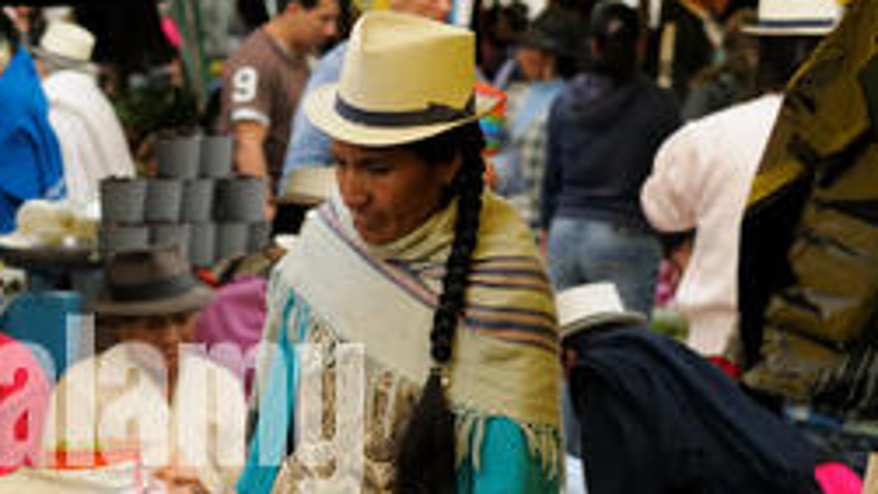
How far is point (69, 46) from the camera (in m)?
11.80
